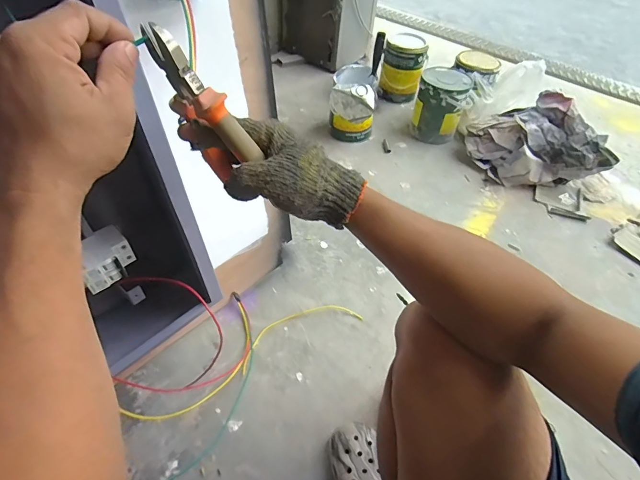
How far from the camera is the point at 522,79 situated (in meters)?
1.302

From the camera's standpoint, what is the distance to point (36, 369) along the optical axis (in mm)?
193

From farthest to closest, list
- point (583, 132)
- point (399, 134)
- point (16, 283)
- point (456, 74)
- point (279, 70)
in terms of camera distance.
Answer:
point (279, 70)
point (399, 134)
point (456, 74)
point (583, 132)
point (16, 283)

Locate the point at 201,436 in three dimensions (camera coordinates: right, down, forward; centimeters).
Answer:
(-20.8, 34.6, 65.6)

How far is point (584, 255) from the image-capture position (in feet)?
3.357

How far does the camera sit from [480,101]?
1.266 meters

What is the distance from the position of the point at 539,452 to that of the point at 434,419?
9.7 cm

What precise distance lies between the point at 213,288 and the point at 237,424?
27.8 cm

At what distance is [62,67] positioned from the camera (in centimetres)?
20.9

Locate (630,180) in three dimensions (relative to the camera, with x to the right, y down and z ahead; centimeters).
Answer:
(107.1, -20.4, 128.5)

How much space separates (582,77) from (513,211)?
1154mm

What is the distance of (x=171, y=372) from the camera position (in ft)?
2.360

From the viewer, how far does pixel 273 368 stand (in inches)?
29.50

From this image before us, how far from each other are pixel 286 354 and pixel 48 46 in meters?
0.667

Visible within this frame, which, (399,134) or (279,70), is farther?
(279,70)

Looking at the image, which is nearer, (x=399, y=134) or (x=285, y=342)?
(x=285, y=342)

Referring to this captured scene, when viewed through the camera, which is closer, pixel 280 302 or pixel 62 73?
pixel 62 73

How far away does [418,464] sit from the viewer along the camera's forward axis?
14.24 inches

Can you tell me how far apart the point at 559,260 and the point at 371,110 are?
694mm

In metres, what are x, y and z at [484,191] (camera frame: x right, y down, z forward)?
(0.517, -0.153, 1.171)

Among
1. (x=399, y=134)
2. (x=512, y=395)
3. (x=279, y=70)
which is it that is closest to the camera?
(x=512, y=395)

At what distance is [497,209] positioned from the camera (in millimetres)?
1115

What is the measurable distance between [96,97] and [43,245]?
0.304 feet
